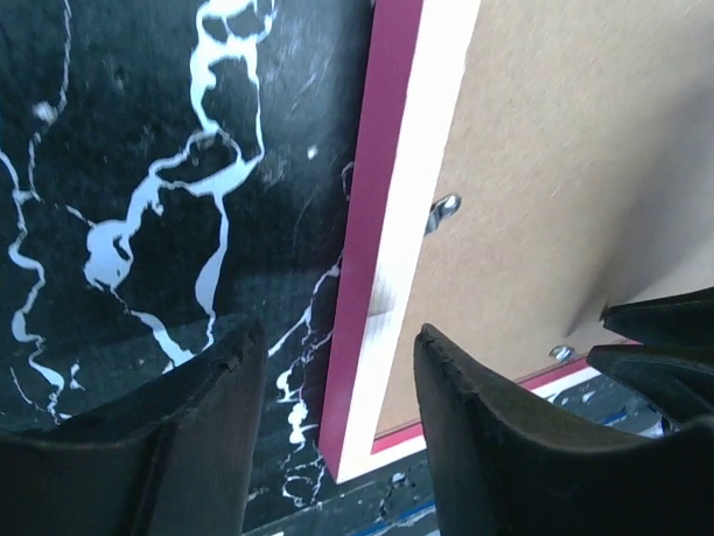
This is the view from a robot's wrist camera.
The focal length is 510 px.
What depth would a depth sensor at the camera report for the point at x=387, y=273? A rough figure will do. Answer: 15 cm.
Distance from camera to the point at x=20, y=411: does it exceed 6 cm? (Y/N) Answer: Y.
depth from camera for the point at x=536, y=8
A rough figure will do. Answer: 13 cm.
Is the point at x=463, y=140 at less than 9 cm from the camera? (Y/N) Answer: N.
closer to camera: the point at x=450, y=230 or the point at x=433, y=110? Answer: The point at x=433, y=110.
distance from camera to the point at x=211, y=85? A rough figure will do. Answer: 11 cm.
